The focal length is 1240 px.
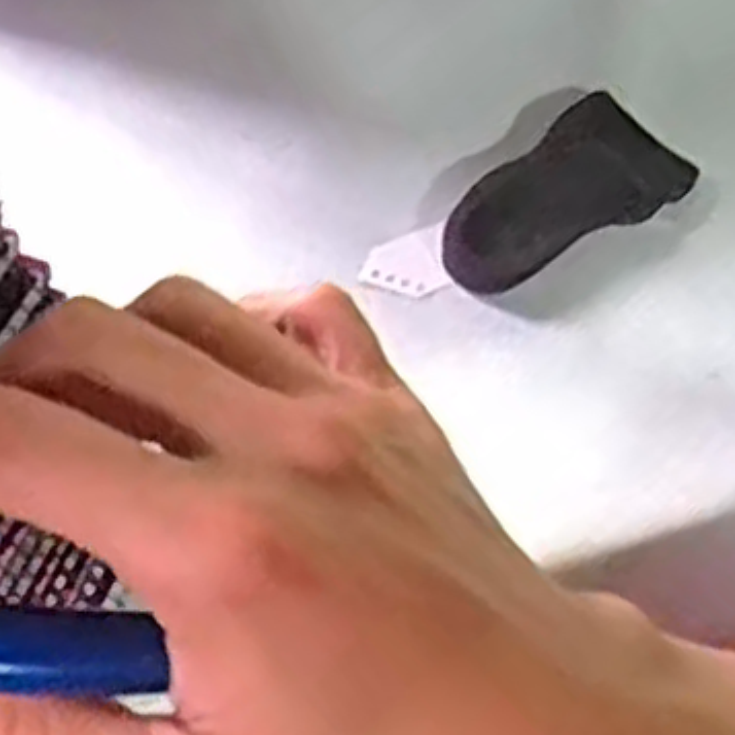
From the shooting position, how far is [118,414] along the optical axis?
0.20m

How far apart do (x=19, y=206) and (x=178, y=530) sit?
1.129 ft

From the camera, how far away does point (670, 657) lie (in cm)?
23.3

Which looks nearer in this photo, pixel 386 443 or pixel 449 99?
pixel 386 443

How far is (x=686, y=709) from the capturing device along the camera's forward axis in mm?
221

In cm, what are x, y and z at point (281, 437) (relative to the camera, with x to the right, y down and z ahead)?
(-1.4, 1.1, 19.8)

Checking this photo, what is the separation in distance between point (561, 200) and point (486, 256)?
43 millimetres

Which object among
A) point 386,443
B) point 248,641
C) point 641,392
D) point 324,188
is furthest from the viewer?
point 324,188

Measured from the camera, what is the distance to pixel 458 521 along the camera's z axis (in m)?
0.21

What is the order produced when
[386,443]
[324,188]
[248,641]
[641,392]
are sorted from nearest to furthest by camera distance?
[248,641] → [386,443] → [641,392] → [324,188]

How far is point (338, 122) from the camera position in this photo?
538 millimetres

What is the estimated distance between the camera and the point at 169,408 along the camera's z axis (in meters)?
0.20

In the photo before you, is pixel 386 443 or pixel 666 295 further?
pixel 666 295

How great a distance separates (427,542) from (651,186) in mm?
336

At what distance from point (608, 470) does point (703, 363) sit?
0.06 meters

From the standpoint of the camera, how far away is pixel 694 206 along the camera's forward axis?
19.45 inches

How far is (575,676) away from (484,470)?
0.24 m

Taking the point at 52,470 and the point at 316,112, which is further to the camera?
the point at 316,112

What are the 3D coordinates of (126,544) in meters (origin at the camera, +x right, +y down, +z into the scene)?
(-0.036, 0.026, 0.187)

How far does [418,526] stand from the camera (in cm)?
20.4

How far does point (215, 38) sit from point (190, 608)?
0.42 meters

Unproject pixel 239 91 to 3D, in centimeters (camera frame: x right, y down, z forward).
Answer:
(-5.6, -12.2, 54.4)

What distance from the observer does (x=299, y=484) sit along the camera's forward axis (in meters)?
0.19
